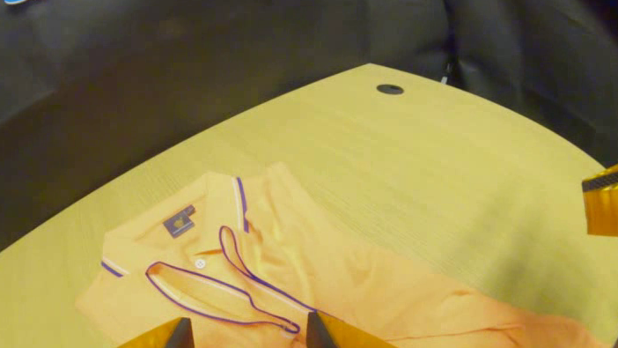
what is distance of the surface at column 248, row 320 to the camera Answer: Approximately 7.2 in
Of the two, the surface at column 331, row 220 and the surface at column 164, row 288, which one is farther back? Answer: The surface at column 331, row 220
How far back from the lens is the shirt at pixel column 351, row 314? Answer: Approximately 7.3 in
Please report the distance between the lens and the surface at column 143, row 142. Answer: Approximately 16.0 in
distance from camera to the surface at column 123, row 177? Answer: Approximately 14.8 in
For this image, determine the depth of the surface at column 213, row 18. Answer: Approximately 15.1 in
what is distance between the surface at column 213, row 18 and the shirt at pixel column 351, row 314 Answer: Approximately 19.4 in
